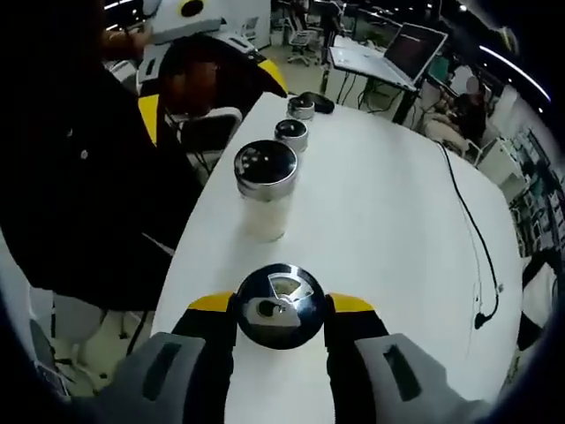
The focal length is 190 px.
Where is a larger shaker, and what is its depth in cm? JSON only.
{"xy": [265, 181], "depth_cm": 13.9}
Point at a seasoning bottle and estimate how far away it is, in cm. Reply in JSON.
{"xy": [281, 305], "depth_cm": 9.9}
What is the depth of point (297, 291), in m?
0.105
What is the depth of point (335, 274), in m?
0.226
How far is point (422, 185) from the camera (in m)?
0.321
